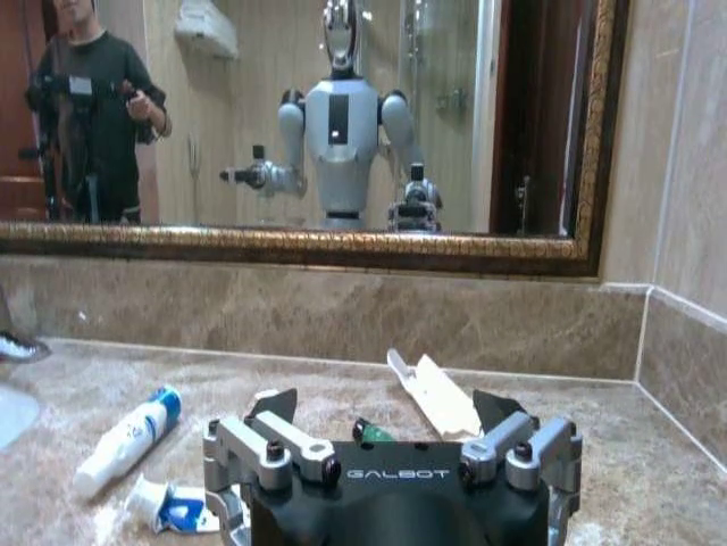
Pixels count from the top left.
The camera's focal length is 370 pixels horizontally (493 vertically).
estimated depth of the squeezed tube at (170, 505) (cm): 37.5
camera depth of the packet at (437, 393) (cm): 53.6
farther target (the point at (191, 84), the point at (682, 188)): point at (191, 84)
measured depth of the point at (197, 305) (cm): 68.8
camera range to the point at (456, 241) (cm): 64.4
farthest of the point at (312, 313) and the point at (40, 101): point at (40, 101)
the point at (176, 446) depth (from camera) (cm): 46.7
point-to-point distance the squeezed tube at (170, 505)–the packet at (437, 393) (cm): 34.7
